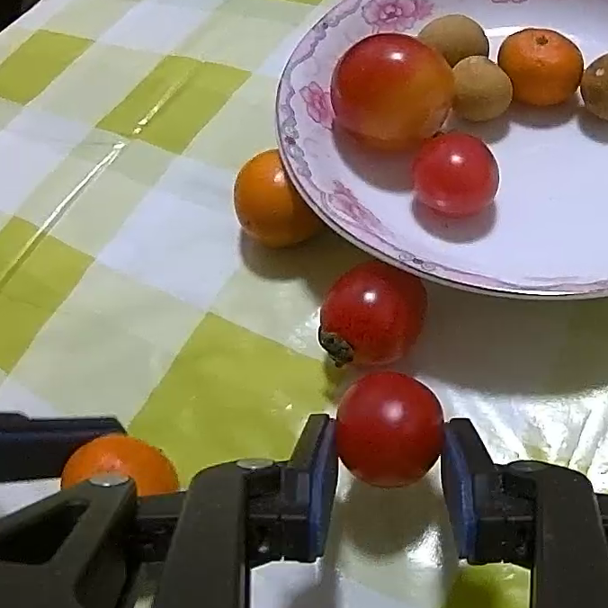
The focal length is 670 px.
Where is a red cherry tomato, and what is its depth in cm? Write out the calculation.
Position in the image: (388, 424)
Opposite edges: (390, 371), (390, 487)
Span in pixels = 487 - 371 = 116 px
Real span: about 2.5 cm
Distance from the camera = focal length * real span / span in pixels = 670 * 2.5 / 116 = 14.4 cm
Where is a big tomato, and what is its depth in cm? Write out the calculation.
Position in the image: (391, 91)
Opposite edges: (330, 86), (453, 99)
Span in pixels = sqrt((453 - 330)^2 + (99 - 86)^2) = 124 px
Real span: about 4.3 cm
Distance from the camera = focal length * real span / span in pixels = 670 * 4.3 / 124 = 23.2 cm
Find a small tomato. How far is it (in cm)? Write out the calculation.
Position in the image: (454, 174)
Opposite edges: (446, 133), (463, 221)
Span in pixels = sqrt((463 - 446)^2 + (221 - 133)^2) = 90 px
Real span: about 3.0 cm
Distance from the camera = focal length * real span / span in pixels = 670 * 3.0 / 90 = 22.3 cm
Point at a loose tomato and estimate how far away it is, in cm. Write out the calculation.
Position in the image: (374, 309)
Opposite edges: (351, 364), (392, 268)
Span in pixels = sqrt((392 - 351)^2 + (364 - 268)^2) = 104 px
Real span: about 3.0 cm
Distance from the camera = focal length * real span / span in pixels = 670 * 3.0 / 104 = 19.3 cm
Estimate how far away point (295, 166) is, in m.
0.21
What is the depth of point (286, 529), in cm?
9.6
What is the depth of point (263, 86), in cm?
28.8
